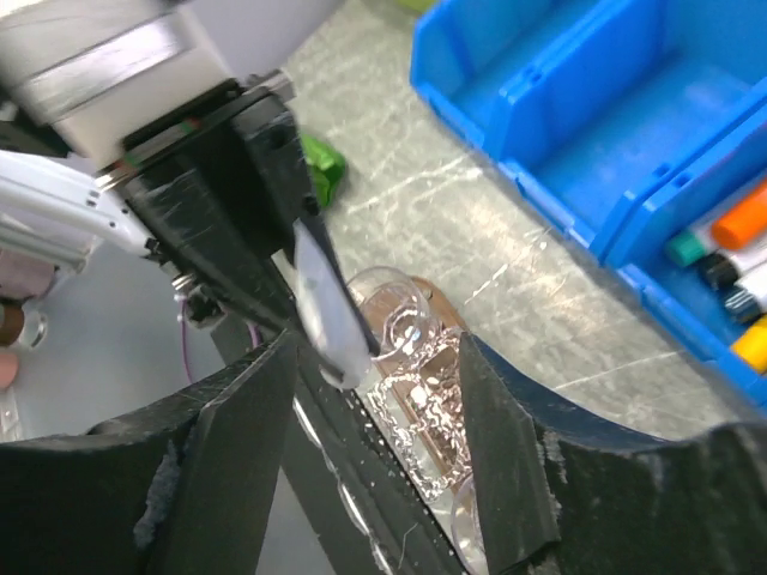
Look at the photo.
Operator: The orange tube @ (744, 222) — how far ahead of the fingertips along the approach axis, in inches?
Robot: The orange tube @ (744, 222): 7.6 in.
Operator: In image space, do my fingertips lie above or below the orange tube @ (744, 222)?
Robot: In the image, the fingertips are below the orange tube @ (744, 222).
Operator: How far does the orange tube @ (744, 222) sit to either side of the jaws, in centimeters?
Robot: Something like 28.0 cm to the right.
